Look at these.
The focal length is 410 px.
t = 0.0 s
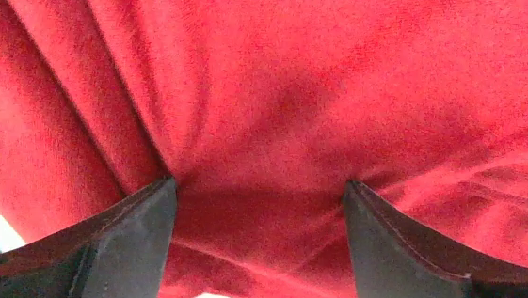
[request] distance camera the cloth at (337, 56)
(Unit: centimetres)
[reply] Looks like 10.9 centimeters.
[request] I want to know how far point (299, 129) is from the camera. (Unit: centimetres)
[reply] It's about 12.4 centimeters away.
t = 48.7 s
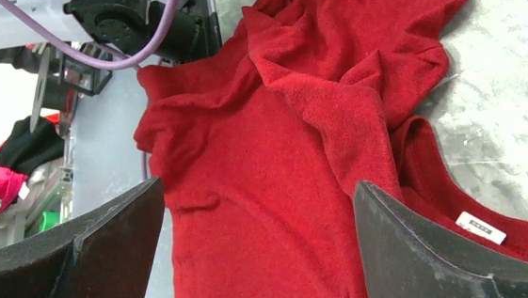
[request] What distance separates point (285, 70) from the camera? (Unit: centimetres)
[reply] I'd estimate 28.4 centimeters.
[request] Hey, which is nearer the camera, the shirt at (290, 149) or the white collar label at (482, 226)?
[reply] The white collar label sits closer.
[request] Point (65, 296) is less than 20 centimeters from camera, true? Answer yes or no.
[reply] yes
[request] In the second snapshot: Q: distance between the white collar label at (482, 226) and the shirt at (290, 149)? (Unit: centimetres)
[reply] About 17.0 centimeters.
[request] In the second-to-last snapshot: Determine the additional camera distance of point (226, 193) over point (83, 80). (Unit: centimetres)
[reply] by 2.8 centimeters
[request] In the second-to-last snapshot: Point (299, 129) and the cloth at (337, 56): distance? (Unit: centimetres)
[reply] Just about 2.6 centimeters.
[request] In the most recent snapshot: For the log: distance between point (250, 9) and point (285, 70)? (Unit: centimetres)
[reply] approx 11.5 centimeters
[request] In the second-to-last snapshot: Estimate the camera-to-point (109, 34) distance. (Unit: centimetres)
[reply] 10.9 centimeters or so.
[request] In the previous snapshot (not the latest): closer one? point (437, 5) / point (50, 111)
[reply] Point (437, 5).
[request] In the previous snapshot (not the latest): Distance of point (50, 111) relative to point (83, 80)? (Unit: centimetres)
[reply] Best guess: 1.5 centimeters.
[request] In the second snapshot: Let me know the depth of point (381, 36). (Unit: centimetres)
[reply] Point (381, 36) sits about 29.9 centimeters away.
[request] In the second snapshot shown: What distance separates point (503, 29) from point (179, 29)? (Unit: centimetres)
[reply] roughly 35.1 centimeters
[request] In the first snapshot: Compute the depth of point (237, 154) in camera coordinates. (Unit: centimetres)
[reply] I'd estimate 13.3 centimeters.
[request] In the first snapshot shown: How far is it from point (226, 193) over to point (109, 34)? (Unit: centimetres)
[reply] It comes to 6.5 centimeters.
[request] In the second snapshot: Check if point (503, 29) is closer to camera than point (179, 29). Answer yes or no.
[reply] yes
